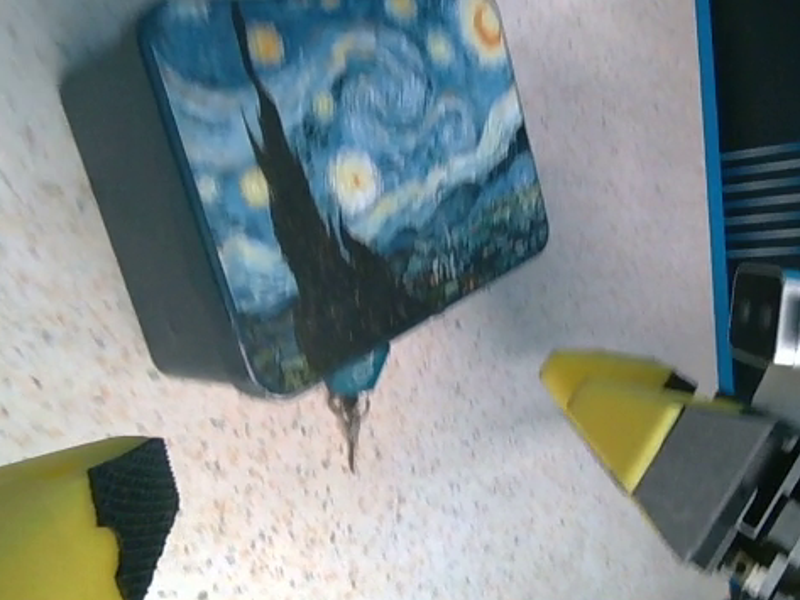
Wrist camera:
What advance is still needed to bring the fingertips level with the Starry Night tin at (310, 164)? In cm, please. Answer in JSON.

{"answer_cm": 14.1}

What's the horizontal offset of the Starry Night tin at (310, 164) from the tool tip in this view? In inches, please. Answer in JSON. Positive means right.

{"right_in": -2.4}

